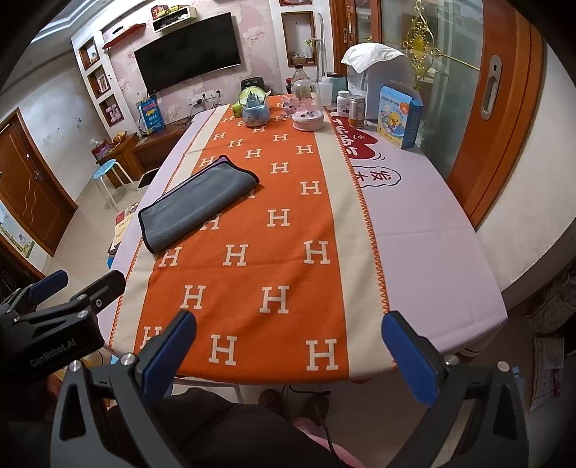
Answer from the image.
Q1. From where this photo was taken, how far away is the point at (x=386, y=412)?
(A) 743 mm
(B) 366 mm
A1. (A)

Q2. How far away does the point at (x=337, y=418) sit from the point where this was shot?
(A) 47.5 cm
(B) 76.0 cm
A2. (B)

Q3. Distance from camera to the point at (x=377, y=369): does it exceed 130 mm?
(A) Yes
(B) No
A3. (A)

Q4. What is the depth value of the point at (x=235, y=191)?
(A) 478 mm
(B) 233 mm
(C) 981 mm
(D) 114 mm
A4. (A)

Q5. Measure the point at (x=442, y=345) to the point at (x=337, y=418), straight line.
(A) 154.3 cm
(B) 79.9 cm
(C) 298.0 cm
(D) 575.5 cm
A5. (B)

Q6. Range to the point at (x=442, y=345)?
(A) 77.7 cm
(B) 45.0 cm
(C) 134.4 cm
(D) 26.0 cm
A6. (D)

